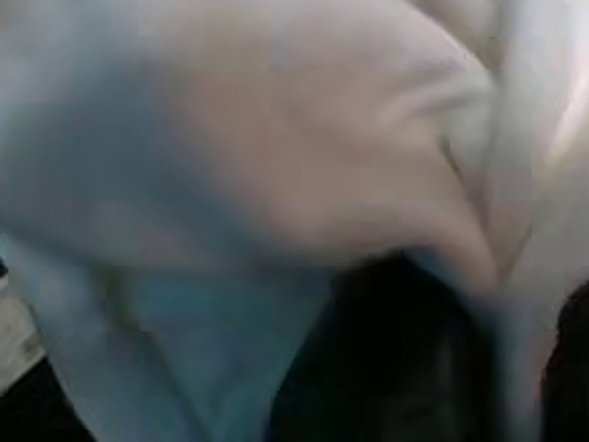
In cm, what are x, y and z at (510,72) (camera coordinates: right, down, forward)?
(1.9, -1.3, 7.1)

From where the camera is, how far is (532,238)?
6.9cm

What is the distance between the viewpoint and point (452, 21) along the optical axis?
73 millimetres

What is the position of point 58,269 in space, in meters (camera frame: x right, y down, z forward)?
(-0.025, 0.005, 0.094)

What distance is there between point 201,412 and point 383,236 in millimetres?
48

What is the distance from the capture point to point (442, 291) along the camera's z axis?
68 millimetres

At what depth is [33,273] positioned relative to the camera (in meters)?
0.094

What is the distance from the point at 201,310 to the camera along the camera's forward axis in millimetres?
91

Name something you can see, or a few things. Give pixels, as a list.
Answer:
- white garment [260, 68]

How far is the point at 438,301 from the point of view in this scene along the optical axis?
2.63 inches

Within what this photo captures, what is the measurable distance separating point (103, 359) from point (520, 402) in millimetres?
57

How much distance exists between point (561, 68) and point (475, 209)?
15mm

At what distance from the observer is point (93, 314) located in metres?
0.100

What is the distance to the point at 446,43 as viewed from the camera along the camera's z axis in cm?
7.1

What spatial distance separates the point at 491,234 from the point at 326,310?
1.6 centimetres
